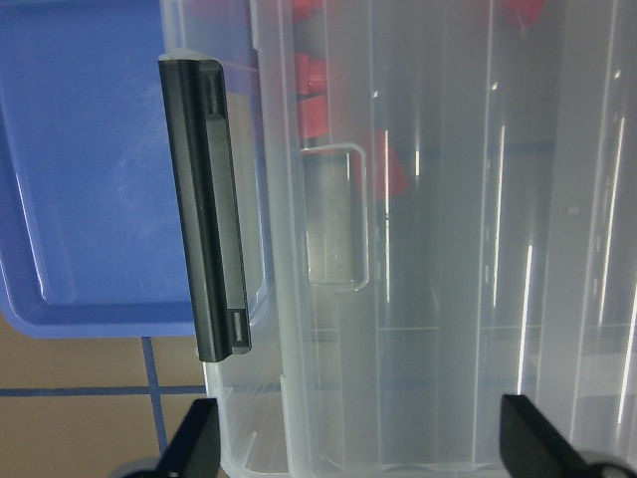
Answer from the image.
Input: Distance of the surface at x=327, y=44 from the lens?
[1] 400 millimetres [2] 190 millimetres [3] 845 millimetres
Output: 1
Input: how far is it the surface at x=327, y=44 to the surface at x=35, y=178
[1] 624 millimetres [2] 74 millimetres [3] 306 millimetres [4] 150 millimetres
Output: 3
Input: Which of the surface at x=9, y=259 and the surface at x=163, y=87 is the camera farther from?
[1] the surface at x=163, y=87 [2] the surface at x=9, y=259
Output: 2
